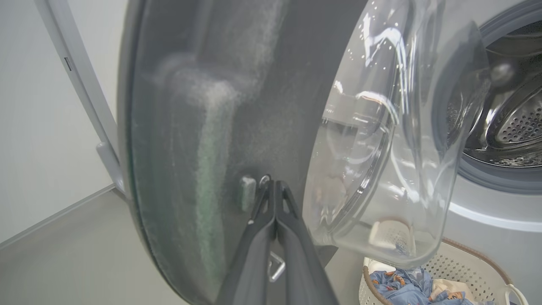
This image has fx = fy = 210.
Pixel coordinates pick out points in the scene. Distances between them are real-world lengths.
Can you estimate how far the point at (489, 44) is from the point at (360, 273)?
approximately 0.528 m

Of the point at (489, 44) and the point at (486, 151), which has the smaller depth?
the point at (489, 44)

Find the depth of the point at (493, 246).
approximately 0.413 m

